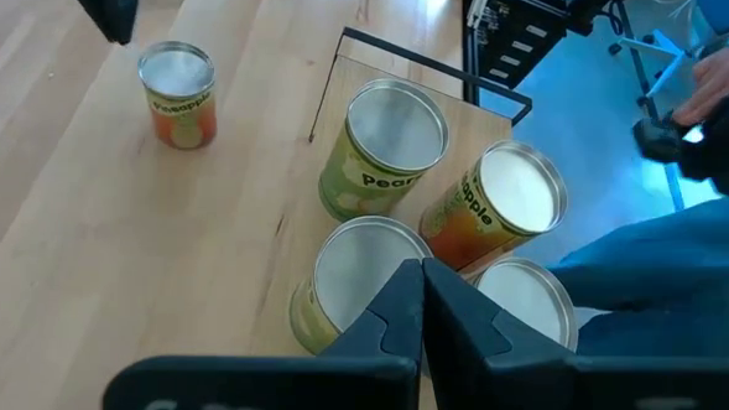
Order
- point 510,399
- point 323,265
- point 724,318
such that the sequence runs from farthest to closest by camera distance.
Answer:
point 724,318
point 323,265
point 510,399

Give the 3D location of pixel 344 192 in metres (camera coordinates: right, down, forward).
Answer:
(-0.014, -0.009, 0.284)

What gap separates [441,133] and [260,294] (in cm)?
26.5

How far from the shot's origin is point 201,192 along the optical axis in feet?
1.472

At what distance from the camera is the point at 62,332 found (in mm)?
359

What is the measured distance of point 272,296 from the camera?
42.5 cm

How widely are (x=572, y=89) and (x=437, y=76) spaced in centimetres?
173.7

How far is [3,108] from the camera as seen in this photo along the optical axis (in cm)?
42.4

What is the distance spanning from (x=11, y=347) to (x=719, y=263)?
3.096 feet

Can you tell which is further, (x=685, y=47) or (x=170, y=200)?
(x=685, y=47)

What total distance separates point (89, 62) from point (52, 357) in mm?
325

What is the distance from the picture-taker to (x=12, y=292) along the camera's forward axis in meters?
0.361

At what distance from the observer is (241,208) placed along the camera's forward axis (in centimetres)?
45.5

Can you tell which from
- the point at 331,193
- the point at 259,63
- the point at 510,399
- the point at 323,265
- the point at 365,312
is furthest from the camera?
the point at 259,63

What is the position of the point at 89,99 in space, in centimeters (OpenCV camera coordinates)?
(-30.7, -11.7, 45.4)

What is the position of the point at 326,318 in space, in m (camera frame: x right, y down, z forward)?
(-0.019, 0.056, 0.198)

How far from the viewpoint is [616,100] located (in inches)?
83.27

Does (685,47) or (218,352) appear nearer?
(218,352)

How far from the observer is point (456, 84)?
2.125ft

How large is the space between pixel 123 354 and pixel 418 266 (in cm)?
37.2

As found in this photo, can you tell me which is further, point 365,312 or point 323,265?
point 323,265

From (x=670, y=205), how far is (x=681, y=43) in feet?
3.767

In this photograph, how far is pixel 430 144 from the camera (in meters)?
0.258
